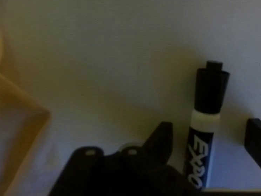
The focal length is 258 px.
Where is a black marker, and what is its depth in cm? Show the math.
Pixel: (210, 91)
Endpoints: (190, 121), (217, 127)
Apparent span = sqrt((217 - 190)**2 + (127 - 121)**2) = 28 px
Actual span ~ 1.6 cm
Depth = focal length * actual span / apparent span = 258 * 1.6 / 28 = 14.7 cm
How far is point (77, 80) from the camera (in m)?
0.145
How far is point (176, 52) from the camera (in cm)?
14.7
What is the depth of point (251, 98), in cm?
16.0
